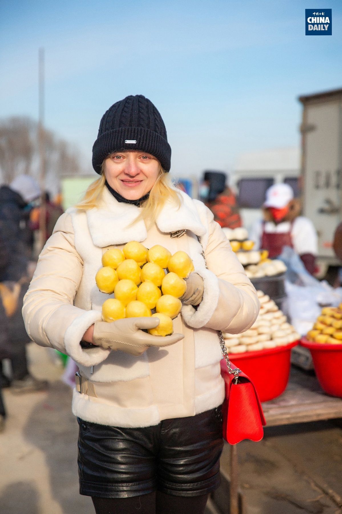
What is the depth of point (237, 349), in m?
2.551
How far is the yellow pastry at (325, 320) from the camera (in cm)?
289.1
